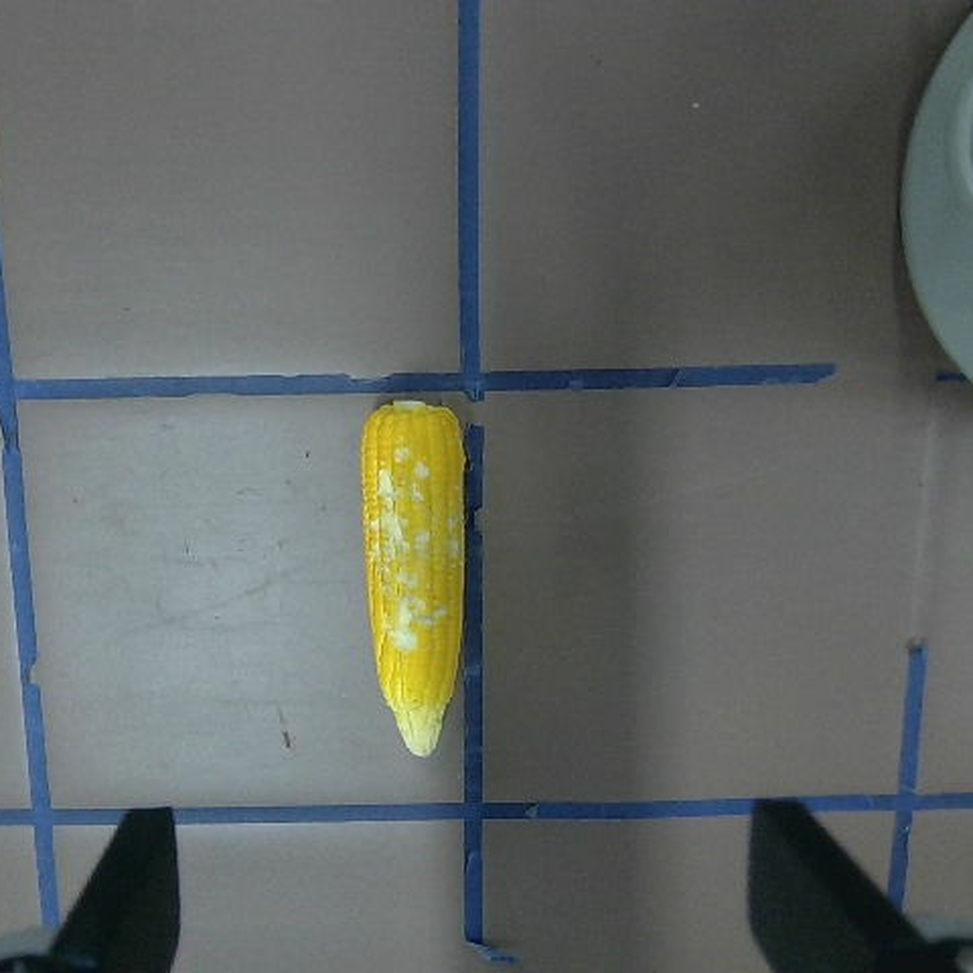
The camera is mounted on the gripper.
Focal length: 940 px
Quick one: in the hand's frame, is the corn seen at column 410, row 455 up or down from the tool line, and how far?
up: 1.7 inches
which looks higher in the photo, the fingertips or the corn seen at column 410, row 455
the corn seen at column 410, row 455
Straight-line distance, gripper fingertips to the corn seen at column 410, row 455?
11.1 inches
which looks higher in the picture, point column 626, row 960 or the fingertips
the fingertips
